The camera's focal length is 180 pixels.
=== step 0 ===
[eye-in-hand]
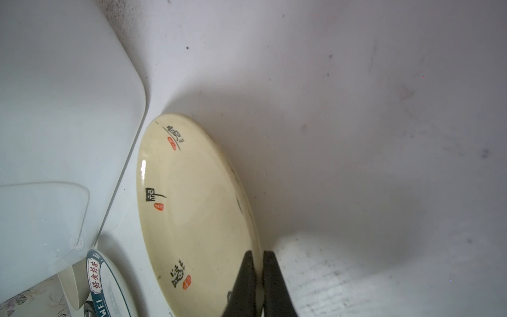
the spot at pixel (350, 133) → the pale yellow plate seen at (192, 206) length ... 0.119 meters
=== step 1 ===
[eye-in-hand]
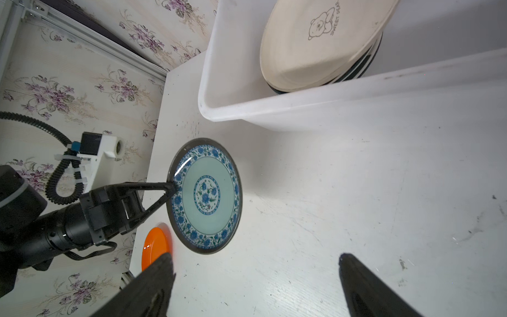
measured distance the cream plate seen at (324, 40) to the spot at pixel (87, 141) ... 0.353 meters
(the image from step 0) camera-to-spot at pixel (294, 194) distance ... 0.097 meters
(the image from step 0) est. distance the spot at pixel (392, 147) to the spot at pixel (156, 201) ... 0.175 meters
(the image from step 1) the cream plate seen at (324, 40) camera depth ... 0.243 meters
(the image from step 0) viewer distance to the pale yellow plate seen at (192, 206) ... 0.142 meters
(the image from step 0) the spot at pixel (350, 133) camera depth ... 0.079 meters
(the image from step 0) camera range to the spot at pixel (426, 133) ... 0.065 meters
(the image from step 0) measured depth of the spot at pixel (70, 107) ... 0.123 meters
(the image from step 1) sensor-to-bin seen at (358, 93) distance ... 0.126 meters
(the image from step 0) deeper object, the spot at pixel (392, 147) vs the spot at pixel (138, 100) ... the spot at pixel (138, 100)
